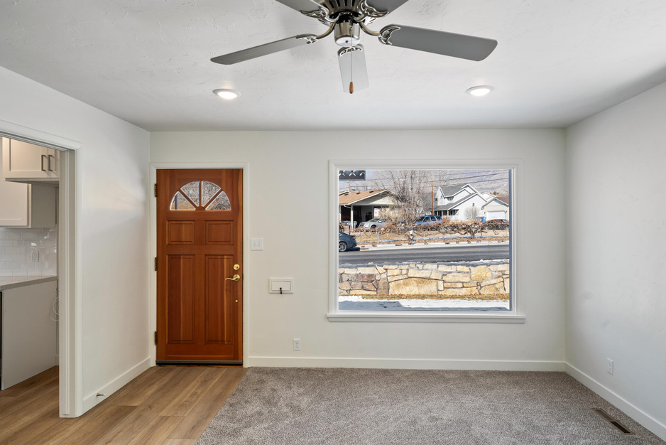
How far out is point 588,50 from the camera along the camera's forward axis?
2044mm

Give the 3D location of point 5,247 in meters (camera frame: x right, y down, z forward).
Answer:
(-3.33, 0.25, 4.09)

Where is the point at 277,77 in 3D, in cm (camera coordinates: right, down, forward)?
(-35, -90, 246)

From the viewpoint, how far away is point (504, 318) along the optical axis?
380cm

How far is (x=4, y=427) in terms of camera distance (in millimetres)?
2792

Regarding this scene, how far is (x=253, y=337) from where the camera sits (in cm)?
398

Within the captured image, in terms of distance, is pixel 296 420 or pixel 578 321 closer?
pixel 296 420

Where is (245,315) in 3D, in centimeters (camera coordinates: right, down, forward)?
(-88, 93, 397)

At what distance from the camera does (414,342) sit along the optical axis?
3.88 meters

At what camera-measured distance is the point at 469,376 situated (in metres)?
3.65

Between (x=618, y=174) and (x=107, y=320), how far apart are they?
4247 mm

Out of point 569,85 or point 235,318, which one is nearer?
point 569,85

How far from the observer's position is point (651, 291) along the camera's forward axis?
2.64 m

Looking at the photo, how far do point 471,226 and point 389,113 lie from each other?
148 centimetres

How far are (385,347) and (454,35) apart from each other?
312 centimetres

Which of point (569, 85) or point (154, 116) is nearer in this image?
point (569, 85)

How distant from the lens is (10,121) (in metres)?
2.42

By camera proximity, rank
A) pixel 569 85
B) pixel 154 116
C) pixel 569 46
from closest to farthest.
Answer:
pixel 569 46 < pixel 569 85 < pixel 154 116

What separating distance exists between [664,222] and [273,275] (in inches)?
125

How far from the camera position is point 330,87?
8.71 feet

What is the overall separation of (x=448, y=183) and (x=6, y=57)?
3.45 metres

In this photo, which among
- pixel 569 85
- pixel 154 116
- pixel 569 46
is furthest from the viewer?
pixel 154 116

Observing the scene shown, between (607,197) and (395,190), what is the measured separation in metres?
1.79
